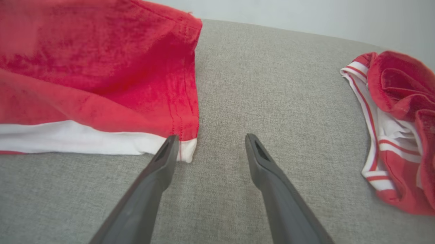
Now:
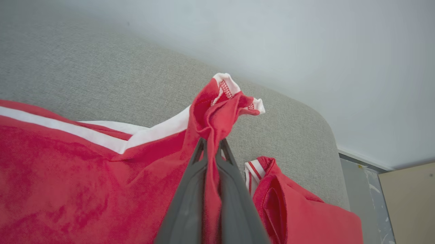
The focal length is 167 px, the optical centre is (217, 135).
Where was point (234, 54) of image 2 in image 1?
[278, 26]
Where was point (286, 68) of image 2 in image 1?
[334, 26]
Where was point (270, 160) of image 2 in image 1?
[369, 54]
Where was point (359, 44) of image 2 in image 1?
out of view
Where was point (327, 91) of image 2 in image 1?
[383, 42]
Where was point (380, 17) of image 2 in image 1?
out of view
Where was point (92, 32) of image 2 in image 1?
hidden
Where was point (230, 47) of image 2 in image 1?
[274, 20]
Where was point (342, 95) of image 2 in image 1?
[400, 43]
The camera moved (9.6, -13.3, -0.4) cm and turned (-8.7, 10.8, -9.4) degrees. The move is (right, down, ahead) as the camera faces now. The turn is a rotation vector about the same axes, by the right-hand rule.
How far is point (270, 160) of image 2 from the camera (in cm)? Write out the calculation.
Same point in image 1: (369, 54)
Lens distortion: too large to triangulate
Depth ≈ 21.7 cm
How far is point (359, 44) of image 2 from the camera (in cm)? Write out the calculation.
Same point in image 1: out of view, so can't triangulate
Depth ≈ 37.4 cm
